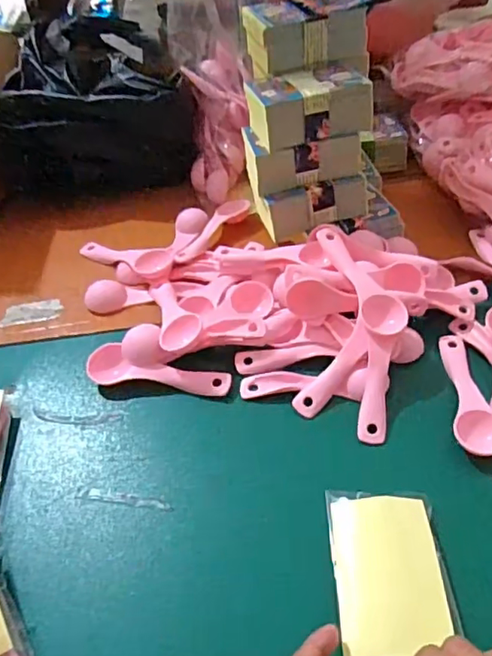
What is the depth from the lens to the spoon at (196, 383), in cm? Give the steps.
Edge pixels: (86, 363), (231, 379)
Physical size across the view ≈ 11.6 cm
Size in pixels = √((231 - 86)² + (379 - 363)²) = 146 px
Focal length ≈ 560 px
Depth = focal length × physical size / size in pixels = 560 × 11.6 / 146 = 44.5 cm
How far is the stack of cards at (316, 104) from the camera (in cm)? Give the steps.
Edge pixels: (248, 119), (373, 94)
Physical size across the view ≈ 10.6 cm
Size in pixels = √((373 - 248)² + (119 - 94)²) = 127 px
Depth = focal length × physical size / size in pixels = 560 × 10.6 / 127 = 46.7 cm
